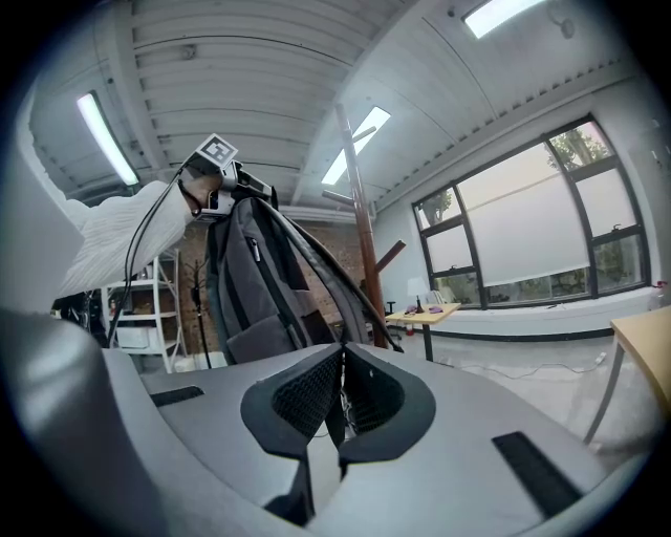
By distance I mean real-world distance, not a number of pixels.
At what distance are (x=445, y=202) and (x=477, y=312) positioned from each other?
1853mm

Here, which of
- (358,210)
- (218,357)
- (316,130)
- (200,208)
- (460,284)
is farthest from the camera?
(460,284)

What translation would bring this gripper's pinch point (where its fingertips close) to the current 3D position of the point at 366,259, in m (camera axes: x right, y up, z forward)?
(0.057, 0.075, 0.240)

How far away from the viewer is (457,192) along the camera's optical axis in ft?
6.867

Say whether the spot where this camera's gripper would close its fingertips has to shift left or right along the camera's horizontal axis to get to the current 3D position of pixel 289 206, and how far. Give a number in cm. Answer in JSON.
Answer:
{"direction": "left", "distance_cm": 94.8}

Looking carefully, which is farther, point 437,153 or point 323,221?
point 323,221

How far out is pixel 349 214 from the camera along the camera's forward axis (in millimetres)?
2961

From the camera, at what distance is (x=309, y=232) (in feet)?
9.696

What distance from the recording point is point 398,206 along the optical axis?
9.626 ft

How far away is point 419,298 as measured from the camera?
8.637ft

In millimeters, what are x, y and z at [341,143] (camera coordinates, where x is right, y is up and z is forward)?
(-31, 1569, 1656)

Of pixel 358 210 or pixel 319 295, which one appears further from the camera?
pixel 319 295

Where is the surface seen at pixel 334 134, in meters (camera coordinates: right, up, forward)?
(-0.103, 1.575, 1.518)

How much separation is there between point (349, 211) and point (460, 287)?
2695 mm

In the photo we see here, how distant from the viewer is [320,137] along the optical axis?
4.429 feet

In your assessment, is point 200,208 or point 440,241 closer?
point 200,208

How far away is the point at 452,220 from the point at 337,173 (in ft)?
6.523

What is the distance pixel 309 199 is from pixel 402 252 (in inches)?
81.02

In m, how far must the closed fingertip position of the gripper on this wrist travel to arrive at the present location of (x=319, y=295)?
2.803

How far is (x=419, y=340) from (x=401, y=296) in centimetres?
96.0

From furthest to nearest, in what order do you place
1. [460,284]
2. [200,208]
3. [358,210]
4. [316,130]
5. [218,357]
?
1. [460,284]
2. [218,357]
3. [316,130]
4. [358,210]
5. [200,208]

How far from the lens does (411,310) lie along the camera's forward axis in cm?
156.6

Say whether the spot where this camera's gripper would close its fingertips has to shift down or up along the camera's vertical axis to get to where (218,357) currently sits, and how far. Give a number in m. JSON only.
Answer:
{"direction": "down", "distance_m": 1.281}

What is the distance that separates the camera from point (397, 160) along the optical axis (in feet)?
6.747

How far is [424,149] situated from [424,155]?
146mm

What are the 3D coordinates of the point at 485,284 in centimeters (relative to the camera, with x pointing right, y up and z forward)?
(214.3, -22.9, 190.7)

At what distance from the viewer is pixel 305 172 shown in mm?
1853
